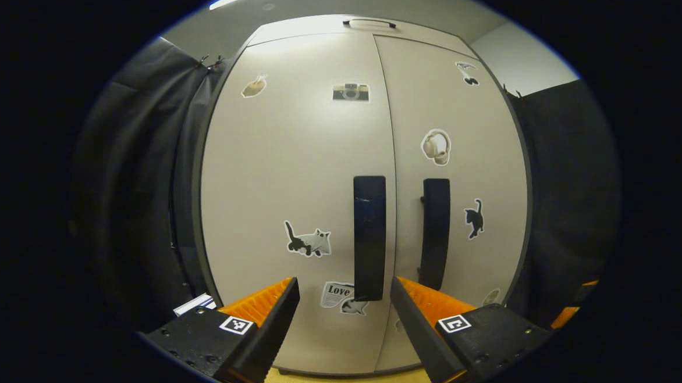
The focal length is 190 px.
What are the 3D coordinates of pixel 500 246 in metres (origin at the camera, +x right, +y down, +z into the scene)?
(0.226, 0.085, 0.180)

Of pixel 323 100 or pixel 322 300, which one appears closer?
pixel 322 300

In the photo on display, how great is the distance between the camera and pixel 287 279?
13.5 cm

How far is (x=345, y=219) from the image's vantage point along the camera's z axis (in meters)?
0.184

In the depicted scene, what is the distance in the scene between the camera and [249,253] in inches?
7.13

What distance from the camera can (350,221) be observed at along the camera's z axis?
0.601 ft

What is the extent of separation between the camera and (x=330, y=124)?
196mm

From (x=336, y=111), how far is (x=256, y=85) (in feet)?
0.431

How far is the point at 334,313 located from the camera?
17.1 cm

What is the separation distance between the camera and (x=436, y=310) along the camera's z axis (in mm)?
79

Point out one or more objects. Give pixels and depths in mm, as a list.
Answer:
- tall grey cabinet (298, 178): 189 mm

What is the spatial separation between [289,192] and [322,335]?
8.19 inches

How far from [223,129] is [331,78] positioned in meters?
0.160

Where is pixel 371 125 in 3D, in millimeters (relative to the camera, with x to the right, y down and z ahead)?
(34, -85, 197)

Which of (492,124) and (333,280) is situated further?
(492,124)

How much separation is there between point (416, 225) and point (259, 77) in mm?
308

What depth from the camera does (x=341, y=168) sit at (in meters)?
0.190
